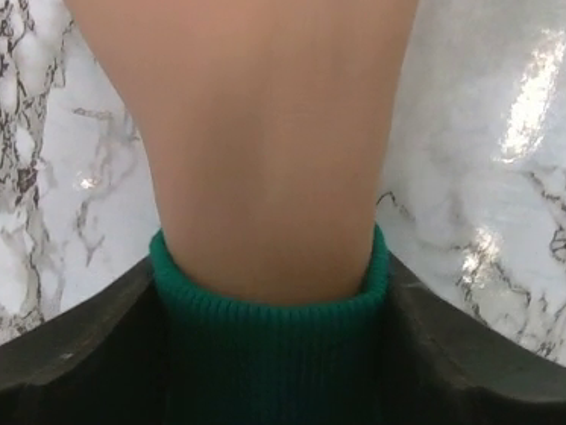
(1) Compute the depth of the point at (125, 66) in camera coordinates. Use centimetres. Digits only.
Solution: 11.3
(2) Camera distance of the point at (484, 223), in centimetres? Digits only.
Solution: 15.4
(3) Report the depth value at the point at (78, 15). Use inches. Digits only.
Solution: 4.6
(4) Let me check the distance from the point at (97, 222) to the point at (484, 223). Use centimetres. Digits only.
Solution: 10.5
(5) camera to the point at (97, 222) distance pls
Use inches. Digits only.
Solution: 6.5
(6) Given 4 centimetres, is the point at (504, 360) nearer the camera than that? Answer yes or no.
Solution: No.
